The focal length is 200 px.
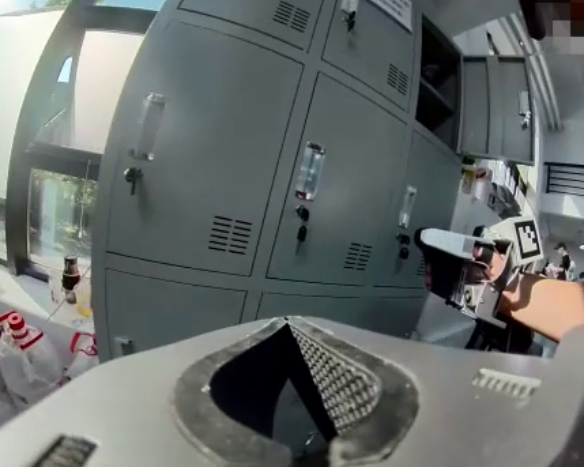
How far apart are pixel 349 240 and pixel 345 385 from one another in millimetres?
394

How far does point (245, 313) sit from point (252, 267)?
0.101 metres

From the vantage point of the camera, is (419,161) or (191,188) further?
(419,161)

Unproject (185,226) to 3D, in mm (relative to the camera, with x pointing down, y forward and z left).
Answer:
(-10, 316, 176)

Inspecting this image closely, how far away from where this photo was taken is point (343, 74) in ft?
1.159

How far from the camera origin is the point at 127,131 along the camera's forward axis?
24.5cm

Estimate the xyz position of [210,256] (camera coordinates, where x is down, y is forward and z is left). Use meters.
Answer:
(0.042, 0.343, 0.142)

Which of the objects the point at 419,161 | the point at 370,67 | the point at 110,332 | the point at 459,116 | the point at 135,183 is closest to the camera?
the point at 135,183

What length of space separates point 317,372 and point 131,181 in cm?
33.4

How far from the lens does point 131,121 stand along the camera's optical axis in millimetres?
244

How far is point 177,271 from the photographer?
1.074ft

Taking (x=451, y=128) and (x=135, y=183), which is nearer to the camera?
(x=135, y=183)

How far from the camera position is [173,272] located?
32.5 centimetres

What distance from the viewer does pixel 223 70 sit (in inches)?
10.86

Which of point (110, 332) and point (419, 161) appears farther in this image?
point (419, 161)

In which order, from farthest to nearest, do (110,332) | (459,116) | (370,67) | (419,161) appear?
(459,116) → (419,161) → (370,67) → (110,332)

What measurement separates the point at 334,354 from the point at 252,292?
0.333 meters

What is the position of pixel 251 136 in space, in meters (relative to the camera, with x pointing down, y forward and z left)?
(-0.164, 0.322, 0.068)

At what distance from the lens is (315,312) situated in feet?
1.502

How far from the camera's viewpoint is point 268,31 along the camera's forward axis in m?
0.281

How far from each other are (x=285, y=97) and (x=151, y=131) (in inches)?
9.25

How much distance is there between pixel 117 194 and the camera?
0.262 meters

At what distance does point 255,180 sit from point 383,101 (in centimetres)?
35.1
